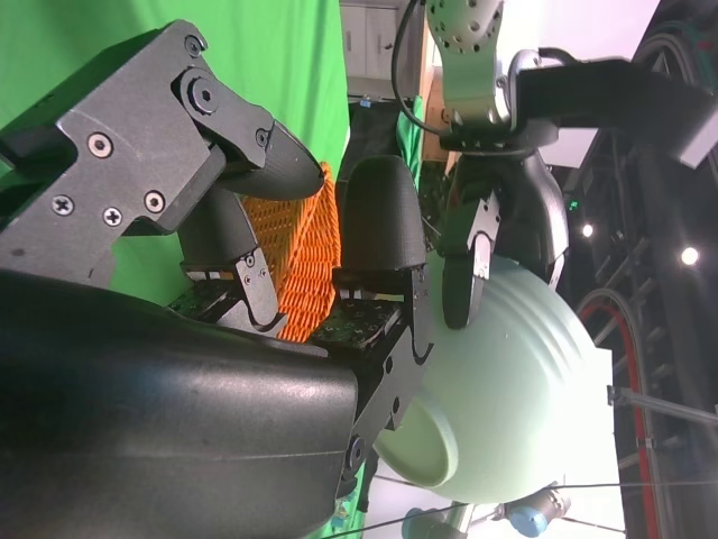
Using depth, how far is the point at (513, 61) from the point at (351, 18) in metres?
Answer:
Approx. 2.02 meters.
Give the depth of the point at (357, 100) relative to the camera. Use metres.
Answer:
Approx. 1.36 meters.
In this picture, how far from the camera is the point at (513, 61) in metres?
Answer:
Approx. 0.26 meters.
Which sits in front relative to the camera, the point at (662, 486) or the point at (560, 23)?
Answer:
The point at (560, 23).
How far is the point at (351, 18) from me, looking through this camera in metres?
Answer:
Approx. 2.00 meters.
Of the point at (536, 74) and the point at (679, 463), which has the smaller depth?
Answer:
The point at (536, 74).
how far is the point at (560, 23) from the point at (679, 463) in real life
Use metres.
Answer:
Approx. 3.12 meters.
